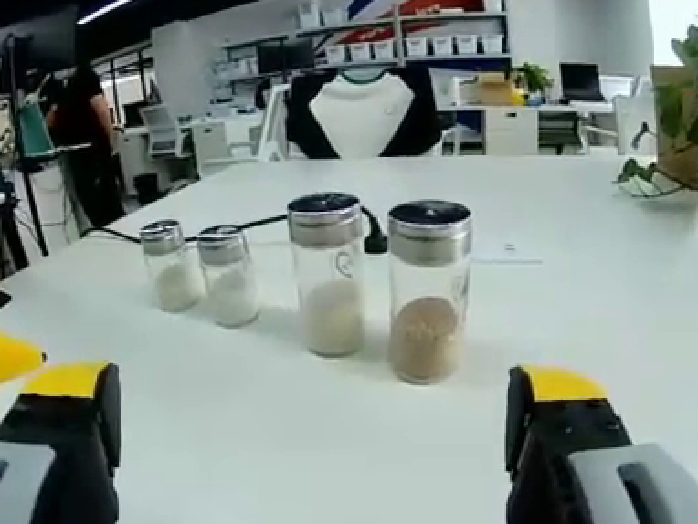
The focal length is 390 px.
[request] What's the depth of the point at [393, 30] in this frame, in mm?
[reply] 4282 millimetres
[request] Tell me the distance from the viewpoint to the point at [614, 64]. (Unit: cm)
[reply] 338.5 centimetres
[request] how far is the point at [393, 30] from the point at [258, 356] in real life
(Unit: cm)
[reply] 504.2 centimetres
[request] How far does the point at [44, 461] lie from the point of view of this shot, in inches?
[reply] 2.1 inches
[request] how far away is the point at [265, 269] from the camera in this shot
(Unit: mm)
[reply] 458 millimetres
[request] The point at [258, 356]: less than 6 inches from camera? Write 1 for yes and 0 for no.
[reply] 0
